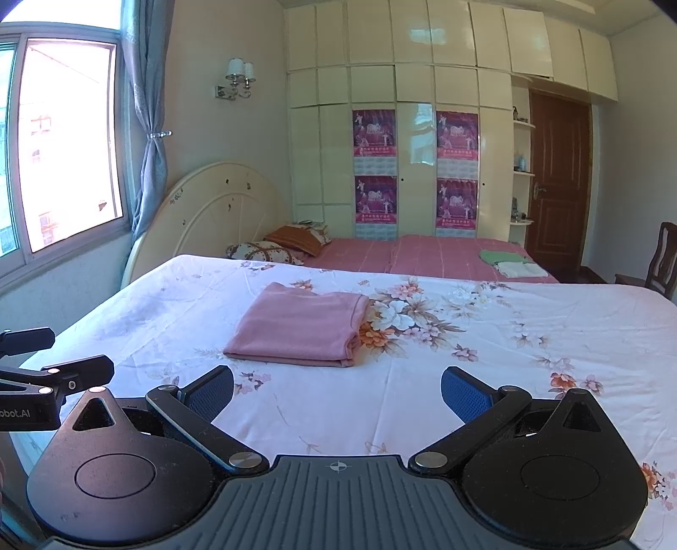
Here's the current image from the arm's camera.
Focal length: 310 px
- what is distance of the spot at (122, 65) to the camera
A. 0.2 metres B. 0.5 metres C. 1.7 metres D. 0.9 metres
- D. 0.9 metres
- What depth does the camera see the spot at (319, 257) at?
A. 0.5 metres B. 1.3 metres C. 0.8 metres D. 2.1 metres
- D. 2.1 metres
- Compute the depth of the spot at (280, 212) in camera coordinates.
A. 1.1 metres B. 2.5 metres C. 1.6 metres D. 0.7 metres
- B. 2.5 metres
